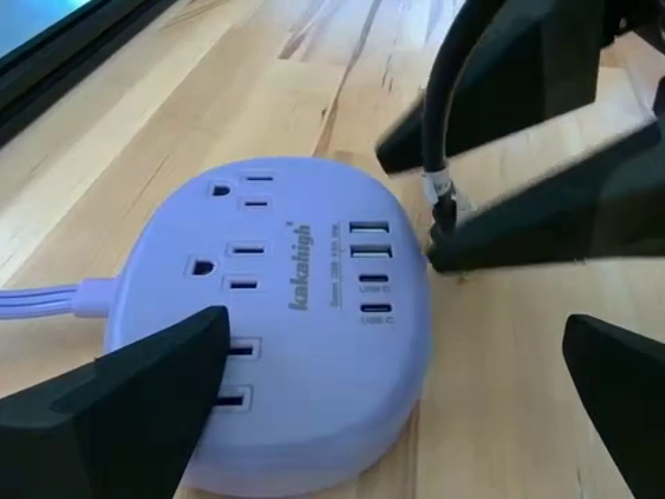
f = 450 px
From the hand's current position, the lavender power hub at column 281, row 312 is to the left.
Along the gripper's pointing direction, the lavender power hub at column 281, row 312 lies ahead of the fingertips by 0.7 cm.
